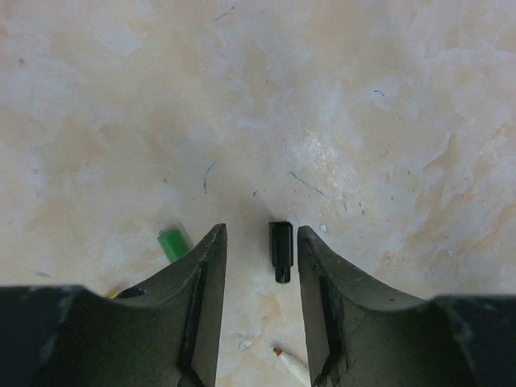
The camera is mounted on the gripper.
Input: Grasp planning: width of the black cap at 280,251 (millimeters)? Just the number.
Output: 12
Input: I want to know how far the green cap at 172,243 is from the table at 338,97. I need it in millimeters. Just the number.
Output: 122
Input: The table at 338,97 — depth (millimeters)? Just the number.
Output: 176
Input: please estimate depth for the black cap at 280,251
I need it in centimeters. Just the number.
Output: 17.1
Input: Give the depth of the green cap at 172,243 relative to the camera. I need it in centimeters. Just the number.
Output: 16.8
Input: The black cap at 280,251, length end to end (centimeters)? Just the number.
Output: 3.5
